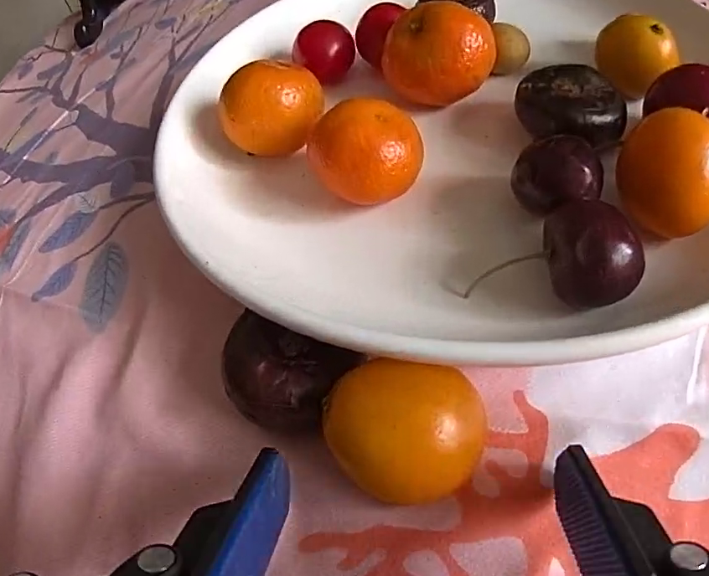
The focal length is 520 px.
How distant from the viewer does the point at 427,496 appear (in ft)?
0.365

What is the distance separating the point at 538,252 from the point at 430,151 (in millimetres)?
62

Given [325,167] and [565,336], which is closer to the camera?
[565,336]

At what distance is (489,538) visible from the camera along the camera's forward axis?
0.372 ft

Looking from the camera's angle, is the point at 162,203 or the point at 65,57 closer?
the point at 162,203

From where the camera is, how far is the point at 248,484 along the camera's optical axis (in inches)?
4.04

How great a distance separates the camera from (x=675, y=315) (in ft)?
0.327

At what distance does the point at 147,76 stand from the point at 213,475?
0.277 meters

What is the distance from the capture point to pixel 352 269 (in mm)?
161

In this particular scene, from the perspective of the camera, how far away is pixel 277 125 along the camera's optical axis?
179 millimetres

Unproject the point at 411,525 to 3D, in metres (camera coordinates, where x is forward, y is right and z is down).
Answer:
(0.120, 0.013, 0.060)

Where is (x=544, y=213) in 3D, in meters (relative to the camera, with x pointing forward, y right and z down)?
(0.145, 0.056, -0.023)

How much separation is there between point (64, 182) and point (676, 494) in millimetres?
311

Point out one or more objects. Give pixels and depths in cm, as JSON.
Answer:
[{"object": "dark purple wrinkled fruit", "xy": [273, 383], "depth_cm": 13.2}, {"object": "loose orange citrus fruit", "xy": [405, 430], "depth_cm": 10.8}, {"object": "wide white ceramic plate", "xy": [348, 274], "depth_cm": 15.9}]

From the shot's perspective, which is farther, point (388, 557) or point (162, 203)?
point (162, 203)

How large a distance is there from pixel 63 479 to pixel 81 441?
0.015 meters

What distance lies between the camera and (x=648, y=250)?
0.139 m

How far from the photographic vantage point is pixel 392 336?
0.111 m
